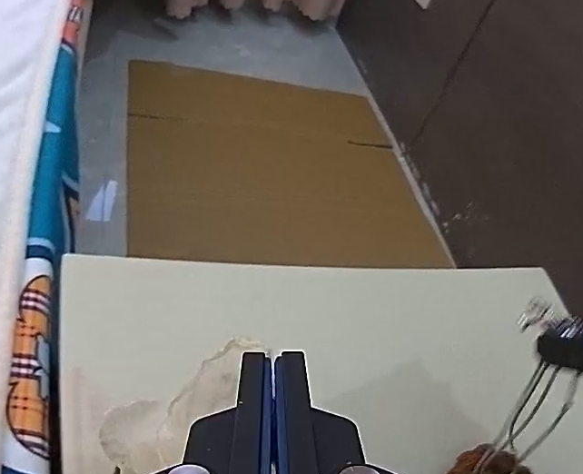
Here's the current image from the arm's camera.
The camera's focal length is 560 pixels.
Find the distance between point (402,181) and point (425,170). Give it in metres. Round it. 0.06 m
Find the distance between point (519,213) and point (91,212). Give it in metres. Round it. 0.82 m
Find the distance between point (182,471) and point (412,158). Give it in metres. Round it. 1.38 m
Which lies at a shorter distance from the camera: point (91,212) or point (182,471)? Point (182,471)
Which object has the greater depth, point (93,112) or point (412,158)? Point (412,158)
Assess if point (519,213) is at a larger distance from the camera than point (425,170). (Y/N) N
